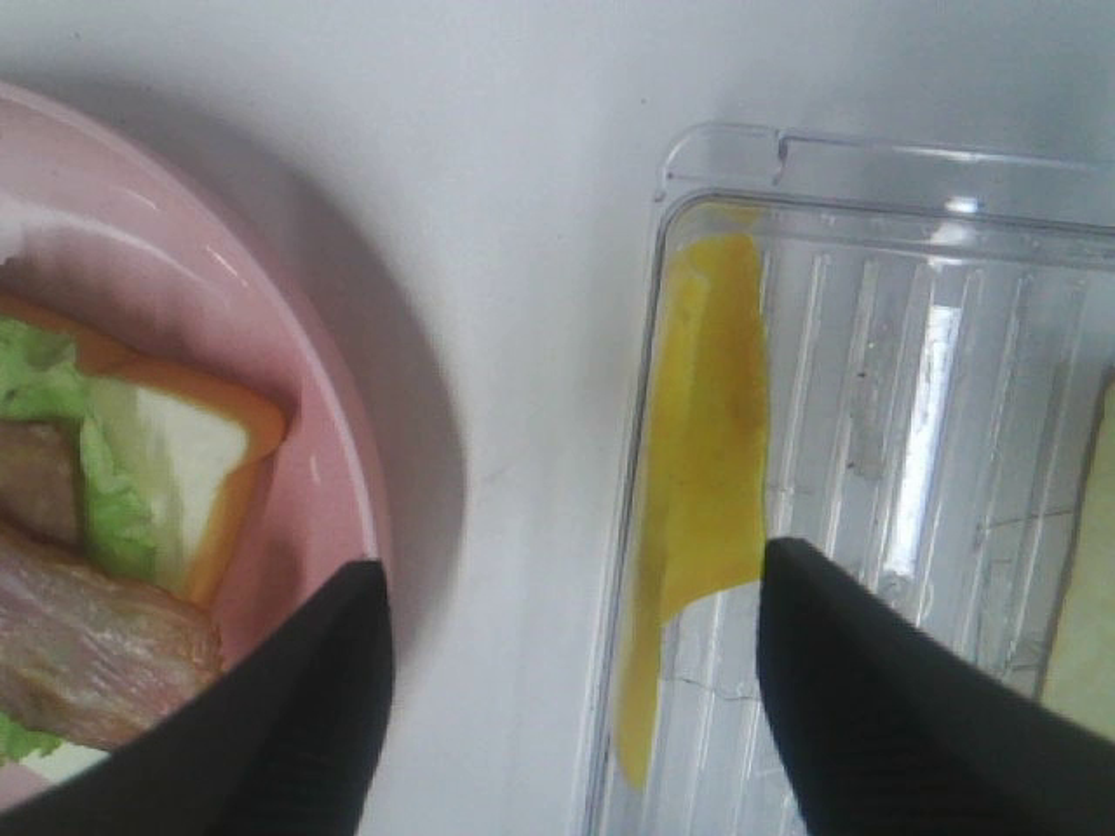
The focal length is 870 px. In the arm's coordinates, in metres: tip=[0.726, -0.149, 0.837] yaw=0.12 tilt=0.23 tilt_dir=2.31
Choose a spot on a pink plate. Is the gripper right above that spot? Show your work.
Pink plate: pixel (133, 253)
Spot straight below the gripper: (599, 458)
Offset right in the picture ≈ -0.106 m
Offset up in the picture ≈ 0.046 m
Picture right, in the arm's axes = (cos(yaw), sin(yaw)) = (cos(0.12), sin(0.12)) = (0.993, 0.120)
Picture up, in the arm's axes = (-sin(yaw), cos(yaw)) = (-0.120, 0.993)
Move = offset right × picture right + offset up × picture up = -0.106 × (0.993, 0.120) + 0.046 × (-0.120, 0.993) = (-0.111, 0.033) m
Goal = tip + move = (0.726, -0.149) + (-0.111, 0.033) = (0.615, -0.116) m
Distance to move = √((-0.111)² + 0.033²) = 0.116 m
Lined up (within 0.02 m)? 0.116 ≥ 0.02, so no
